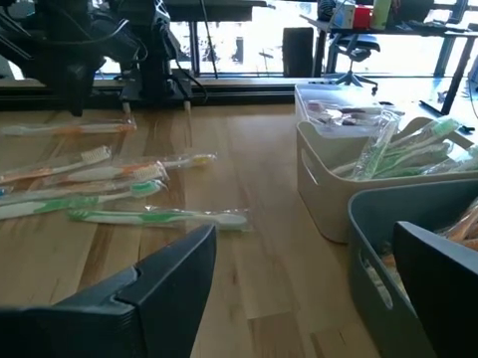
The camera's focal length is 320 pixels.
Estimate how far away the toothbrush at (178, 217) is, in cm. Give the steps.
Physical span ≈ 18.3 cm
Opposite edges: (69, 214), (246, 220)
Span in the image = sqrt((246 - 69)^2 + (220 - 214)^2) = 177 px
Distance = focal length * physical span / span in the image = 320 * 18.3 / 177 = 33.1 cm
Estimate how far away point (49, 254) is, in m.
0.290
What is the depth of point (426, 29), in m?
2.318
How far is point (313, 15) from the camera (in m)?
2.564
